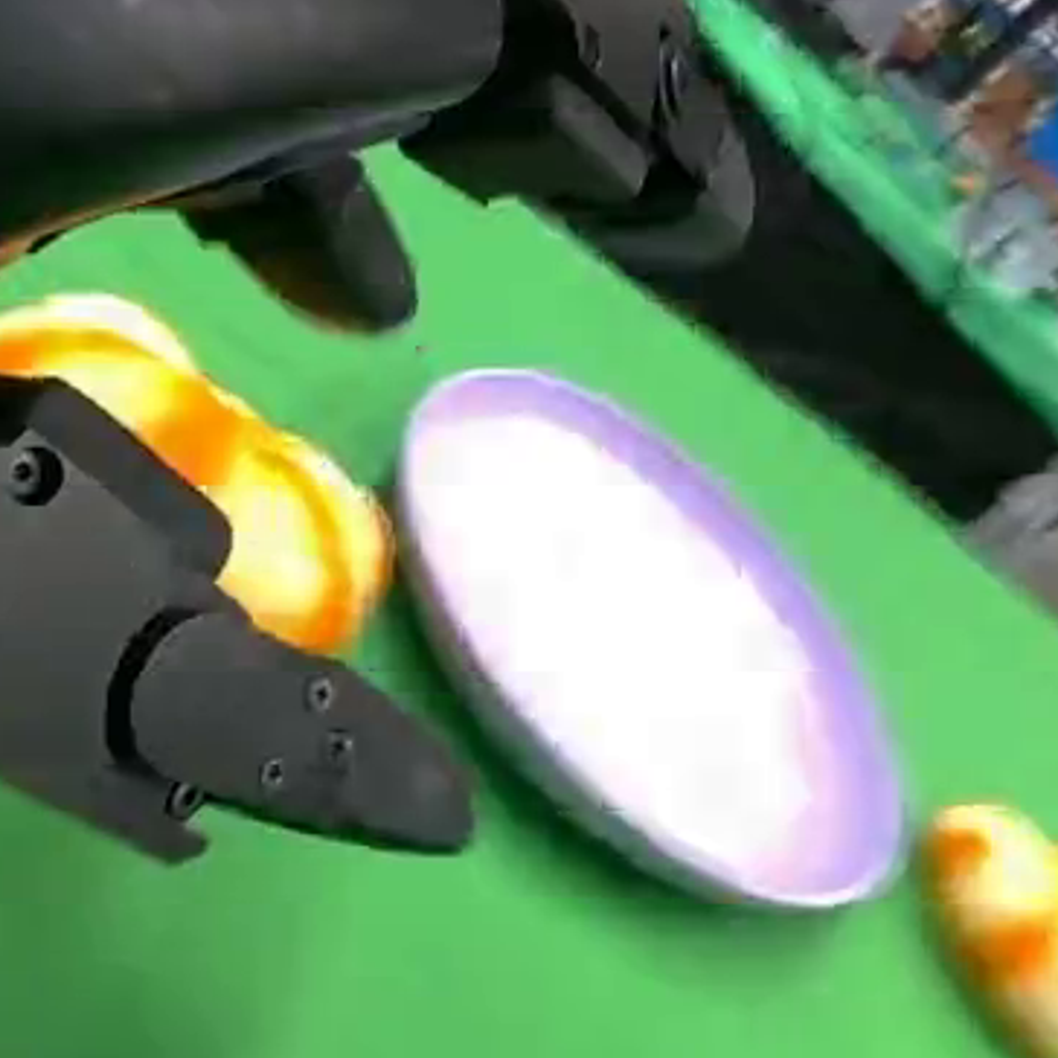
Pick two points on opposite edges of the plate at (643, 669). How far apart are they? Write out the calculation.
Actual size ≈ 19.0 cm
Edges: (425, 396), (857, 899)
Apparent size = √((857 − 425)² + (899 − 396)²) = 663 px
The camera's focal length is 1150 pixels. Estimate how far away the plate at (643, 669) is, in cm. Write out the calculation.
Distance from the camera = focal length × actual size / apparent size = 1150 × 19.0 / 663 = 33.0 cm
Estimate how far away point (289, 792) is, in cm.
11.2
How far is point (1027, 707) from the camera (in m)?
0.559
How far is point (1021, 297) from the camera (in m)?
1.067
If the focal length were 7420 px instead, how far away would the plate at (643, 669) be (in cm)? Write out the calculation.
Distance from the camera = focal length × actual size / apparent size = 7420 × 19.0 / 663 = 212.6 cm
